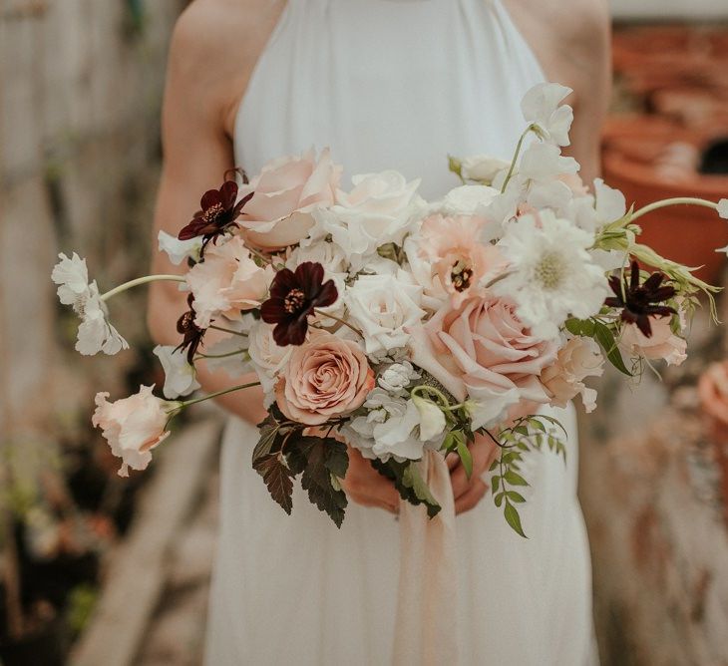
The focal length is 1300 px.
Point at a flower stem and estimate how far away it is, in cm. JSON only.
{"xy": [673, 202], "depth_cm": 102.1}
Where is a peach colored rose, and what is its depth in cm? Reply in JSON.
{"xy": [484, 356], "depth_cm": 98.6}
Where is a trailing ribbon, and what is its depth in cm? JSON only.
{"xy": [428, 574], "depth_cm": 114.1}
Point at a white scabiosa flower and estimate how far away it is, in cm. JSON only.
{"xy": [550, 272], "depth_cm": 90.7}
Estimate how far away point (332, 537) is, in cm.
131.8
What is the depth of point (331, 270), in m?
1.015
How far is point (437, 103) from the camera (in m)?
1.294
